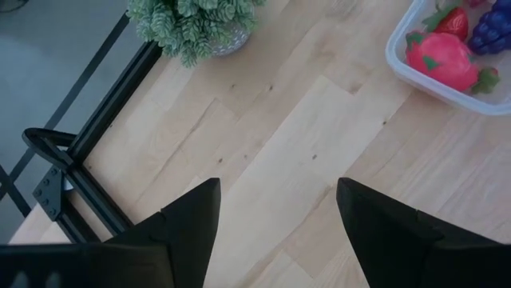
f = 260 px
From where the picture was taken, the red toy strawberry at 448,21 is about 25 cm away.
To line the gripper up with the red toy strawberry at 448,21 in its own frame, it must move 9 cm up.
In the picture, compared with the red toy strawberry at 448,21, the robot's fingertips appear lower.
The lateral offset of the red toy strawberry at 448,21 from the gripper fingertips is 18 cm to the right.
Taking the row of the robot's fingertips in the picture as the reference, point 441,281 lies below it.
